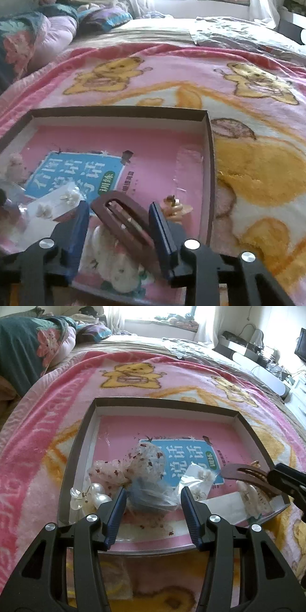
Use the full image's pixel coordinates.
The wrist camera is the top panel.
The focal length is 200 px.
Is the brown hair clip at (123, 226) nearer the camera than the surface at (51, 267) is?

No

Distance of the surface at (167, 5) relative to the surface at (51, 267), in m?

That's roughly 2.821 m.

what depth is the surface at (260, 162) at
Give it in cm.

Estimated at 22.9 cm.

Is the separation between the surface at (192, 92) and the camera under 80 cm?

Yes

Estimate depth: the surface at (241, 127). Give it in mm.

It's about 281 mm away.

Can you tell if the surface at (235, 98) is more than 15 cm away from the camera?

Yes

